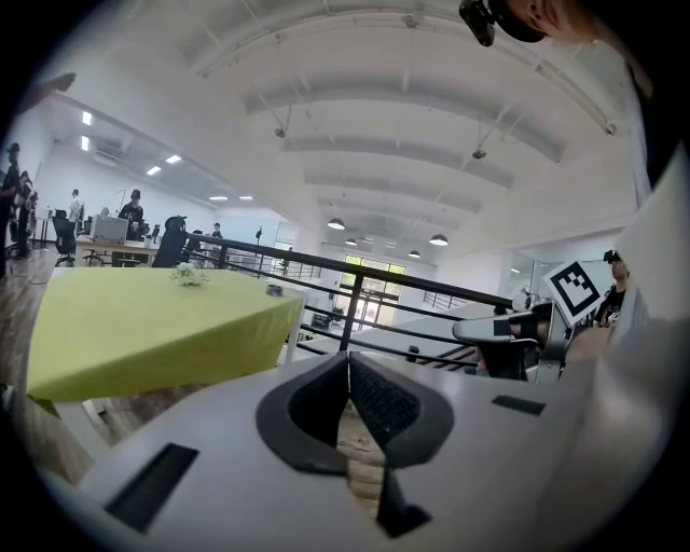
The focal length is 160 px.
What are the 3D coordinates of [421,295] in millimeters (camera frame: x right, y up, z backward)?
(3609, -1014, -7356)

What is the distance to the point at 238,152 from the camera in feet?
7.880

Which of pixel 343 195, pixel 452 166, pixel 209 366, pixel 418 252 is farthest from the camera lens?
pixel 418 252

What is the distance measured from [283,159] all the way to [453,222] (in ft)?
18.763

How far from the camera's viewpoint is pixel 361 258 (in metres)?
7.375

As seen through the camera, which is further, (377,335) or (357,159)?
(357,159)

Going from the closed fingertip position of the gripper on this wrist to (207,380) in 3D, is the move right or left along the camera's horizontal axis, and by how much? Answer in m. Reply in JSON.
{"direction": "left", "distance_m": 0.399}

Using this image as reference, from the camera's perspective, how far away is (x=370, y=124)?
2.482 meters

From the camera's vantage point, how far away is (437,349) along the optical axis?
96.00 inches

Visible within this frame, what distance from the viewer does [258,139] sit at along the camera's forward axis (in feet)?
8.770

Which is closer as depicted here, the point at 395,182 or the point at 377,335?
the point at 377,335

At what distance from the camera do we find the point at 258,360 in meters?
0.601

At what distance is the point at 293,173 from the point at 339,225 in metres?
2.131

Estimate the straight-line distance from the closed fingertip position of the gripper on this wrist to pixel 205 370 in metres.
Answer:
0.490

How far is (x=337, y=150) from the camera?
3205mm

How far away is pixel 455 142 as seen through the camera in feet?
7.387

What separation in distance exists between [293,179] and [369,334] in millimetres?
4691

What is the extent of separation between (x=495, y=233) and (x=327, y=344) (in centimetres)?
562.5

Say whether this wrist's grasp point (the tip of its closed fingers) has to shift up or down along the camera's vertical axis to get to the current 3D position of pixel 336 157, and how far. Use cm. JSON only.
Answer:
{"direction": "up", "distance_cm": 305.7}

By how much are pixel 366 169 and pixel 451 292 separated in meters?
4.043

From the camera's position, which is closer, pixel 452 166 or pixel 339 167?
pixel 452 166

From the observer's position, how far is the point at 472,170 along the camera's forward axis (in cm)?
268.7

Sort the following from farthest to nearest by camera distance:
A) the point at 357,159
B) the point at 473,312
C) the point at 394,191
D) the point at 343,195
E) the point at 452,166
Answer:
the point at 343,195, the point at 394,191, the point at 357,159, the point at 452,166, the point at 473,312

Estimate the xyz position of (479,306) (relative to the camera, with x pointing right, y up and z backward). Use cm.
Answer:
(238.1, -57.1, -240.4)

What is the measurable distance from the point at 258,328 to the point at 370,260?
22.840 feet

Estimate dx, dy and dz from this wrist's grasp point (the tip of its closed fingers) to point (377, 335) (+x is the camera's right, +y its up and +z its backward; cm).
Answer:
(52.5, -95.5, -245.4)

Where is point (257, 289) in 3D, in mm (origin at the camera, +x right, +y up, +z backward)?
(-499, -83, -855)
